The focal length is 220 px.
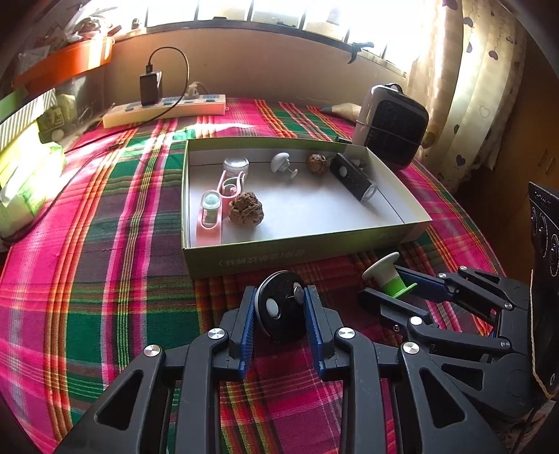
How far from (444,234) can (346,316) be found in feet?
0.73

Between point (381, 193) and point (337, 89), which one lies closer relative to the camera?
point (381, 193)

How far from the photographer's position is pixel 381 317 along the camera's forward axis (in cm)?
11.7

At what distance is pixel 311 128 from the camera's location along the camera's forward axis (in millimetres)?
377

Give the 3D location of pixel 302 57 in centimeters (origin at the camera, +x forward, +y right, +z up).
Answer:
(43.1, 6.2, 48.8)

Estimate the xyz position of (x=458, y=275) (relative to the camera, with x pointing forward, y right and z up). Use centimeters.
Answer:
(12.4, 14.0, -2.9)

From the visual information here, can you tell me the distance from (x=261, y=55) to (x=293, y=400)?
655 mm

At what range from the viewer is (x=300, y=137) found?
329mm

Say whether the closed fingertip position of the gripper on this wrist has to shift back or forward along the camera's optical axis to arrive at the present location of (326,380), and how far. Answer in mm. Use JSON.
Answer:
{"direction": "back", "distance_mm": 64}

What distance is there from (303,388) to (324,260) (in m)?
0.10

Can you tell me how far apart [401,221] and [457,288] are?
0.13m

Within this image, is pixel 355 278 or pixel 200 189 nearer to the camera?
pixel 355 278

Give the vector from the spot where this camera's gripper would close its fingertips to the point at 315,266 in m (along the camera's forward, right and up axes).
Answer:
(0.040, 0.029, 0.012)

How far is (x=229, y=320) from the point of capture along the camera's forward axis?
8.9 centimetres

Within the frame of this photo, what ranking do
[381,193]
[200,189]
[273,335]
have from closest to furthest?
[273,335], [200,189], [381,193]

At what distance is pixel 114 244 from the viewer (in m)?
0.14

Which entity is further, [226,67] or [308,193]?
[226,67]

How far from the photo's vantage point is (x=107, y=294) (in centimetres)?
11.8

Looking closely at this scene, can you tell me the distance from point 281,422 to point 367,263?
147 mm

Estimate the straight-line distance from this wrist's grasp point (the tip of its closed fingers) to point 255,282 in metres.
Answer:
0.03

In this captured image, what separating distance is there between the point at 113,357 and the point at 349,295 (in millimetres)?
179

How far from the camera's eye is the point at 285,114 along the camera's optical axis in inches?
16.13

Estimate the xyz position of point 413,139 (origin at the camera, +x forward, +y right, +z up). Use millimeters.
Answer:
(275, 219, 159)

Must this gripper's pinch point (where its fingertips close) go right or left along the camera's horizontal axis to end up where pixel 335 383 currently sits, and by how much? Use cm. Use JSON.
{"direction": "right", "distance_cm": 3.7}

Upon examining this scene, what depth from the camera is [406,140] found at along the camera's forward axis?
11.00 inches

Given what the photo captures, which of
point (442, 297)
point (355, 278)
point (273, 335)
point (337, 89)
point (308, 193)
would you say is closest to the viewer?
point (273, 335)

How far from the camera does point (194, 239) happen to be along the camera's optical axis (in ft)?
0.53
